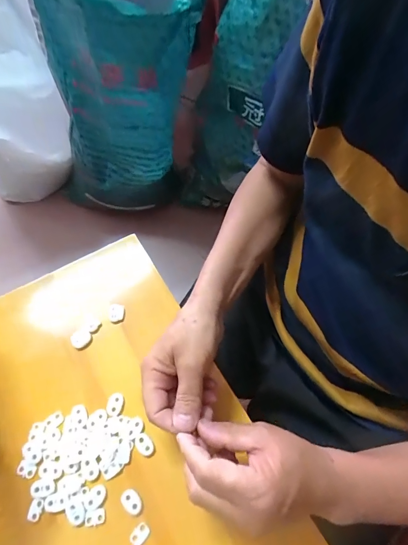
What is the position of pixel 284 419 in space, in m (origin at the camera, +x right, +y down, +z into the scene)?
(0.105, 0.190, 0.417)

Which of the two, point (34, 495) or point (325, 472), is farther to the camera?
point (34, 495)

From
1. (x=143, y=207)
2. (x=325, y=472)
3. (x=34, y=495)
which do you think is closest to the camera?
(x=325, y=472)

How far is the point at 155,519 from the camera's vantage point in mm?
311

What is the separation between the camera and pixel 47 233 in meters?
1.135

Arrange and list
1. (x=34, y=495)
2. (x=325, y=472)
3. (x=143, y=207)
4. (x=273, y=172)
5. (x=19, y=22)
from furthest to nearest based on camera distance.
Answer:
(x=143, y=207) → (x=19, y=22) → (x=273, y=172) → (x=34, y=495) → (x=325, y=472)

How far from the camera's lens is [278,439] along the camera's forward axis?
0.900 feet

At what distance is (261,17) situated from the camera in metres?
0.645

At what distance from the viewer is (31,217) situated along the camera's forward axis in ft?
3.513

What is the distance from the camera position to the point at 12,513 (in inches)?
12.31

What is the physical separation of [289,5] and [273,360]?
671 mm

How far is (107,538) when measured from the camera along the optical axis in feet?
0.994

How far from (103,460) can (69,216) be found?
0.911 meters

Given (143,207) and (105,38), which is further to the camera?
(143,207)

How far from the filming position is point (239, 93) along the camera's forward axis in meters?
0.772

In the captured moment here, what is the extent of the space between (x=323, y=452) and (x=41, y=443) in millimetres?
280

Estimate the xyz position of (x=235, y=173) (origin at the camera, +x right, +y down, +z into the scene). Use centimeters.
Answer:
(9.3, -28.8, 94.5)

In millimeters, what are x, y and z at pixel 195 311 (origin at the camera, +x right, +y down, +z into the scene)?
(-8, 38, 316)

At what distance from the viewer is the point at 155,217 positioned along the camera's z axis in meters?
1.061

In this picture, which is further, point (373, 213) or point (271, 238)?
point (271, 238)

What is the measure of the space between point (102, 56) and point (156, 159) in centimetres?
24.4

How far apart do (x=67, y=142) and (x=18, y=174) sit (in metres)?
0.208

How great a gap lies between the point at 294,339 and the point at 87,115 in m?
0.645
